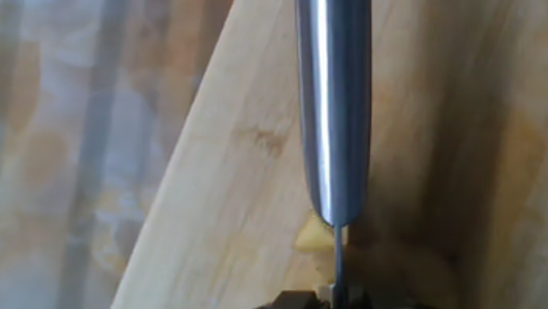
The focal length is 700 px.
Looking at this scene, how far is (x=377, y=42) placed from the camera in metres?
0.275

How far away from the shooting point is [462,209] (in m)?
0.283

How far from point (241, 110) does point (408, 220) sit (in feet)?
0.265

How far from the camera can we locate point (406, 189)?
11.12 inches

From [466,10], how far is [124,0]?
13.8cm

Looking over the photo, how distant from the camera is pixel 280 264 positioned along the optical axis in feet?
0.936

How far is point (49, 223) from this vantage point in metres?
0.302

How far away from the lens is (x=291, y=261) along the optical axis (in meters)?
0.285

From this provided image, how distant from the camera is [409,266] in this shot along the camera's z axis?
0.286 metres

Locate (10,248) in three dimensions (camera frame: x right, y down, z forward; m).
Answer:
(-0.105, 0.037, 0.303)

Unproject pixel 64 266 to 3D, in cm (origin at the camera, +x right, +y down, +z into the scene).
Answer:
(-8.4, 4.5, 30.3)

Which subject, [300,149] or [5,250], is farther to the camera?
[5,250]

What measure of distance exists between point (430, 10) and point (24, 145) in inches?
6.77

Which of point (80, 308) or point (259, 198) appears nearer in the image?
point (259, 198)

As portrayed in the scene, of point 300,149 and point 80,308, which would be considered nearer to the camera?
point 300,149

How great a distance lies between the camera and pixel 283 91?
0.908ft

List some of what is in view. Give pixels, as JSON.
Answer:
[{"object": "rounded metal handle", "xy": [333, 17]}]

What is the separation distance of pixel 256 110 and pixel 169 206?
0.050 metres
